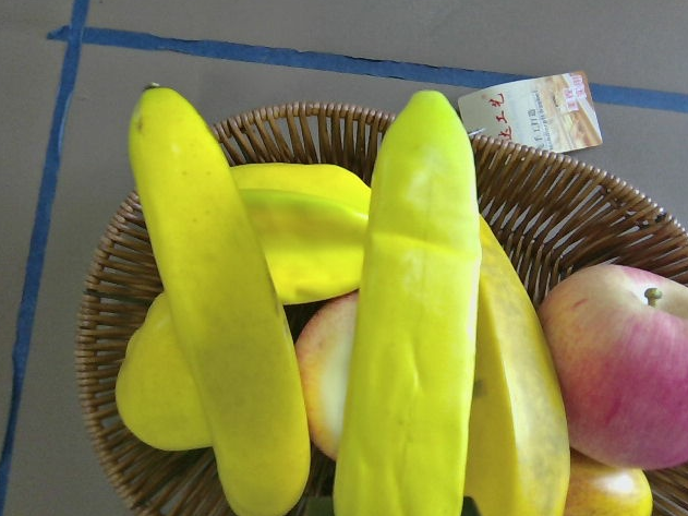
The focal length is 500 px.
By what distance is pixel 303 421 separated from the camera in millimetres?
179

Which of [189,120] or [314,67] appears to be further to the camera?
[314,67]

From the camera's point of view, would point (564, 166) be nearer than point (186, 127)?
No

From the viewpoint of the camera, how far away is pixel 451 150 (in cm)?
12.7

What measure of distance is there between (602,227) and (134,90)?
0.27 meters

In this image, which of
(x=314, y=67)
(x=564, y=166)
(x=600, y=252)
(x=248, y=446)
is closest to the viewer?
(x=248, y=446)

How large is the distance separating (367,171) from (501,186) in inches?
2.59

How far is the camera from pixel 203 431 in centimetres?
20.5

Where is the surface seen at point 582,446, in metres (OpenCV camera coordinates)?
(0.094, 0.074, 0.199)

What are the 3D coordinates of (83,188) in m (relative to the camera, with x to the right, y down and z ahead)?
(-0.152, -0.041, 0.294)

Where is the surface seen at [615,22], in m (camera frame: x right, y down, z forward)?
(0.150, -0.130, 0.276)

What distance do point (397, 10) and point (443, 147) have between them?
0.636ft

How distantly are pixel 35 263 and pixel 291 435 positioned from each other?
20.9cm

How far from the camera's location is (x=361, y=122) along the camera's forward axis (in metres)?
0.24

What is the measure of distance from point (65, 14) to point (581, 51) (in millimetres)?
299

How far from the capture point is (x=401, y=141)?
0.429 feet

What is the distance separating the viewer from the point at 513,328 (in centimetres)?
18.4

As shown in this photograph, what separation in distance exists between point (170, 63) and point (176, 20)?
0.03 metres

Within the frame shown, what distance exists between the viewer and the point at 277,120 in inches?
9.63

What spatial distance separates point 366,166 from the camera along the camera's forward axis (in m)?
0.25

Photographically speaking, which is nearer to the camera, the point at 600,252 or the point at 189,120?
the point at 189,120

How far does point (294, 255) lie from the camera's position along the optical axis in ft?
0.70

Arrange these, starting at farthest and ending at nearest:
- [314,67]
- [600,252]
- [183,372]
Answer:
1. [314,67]
2. [600,252]
3. [183,372]
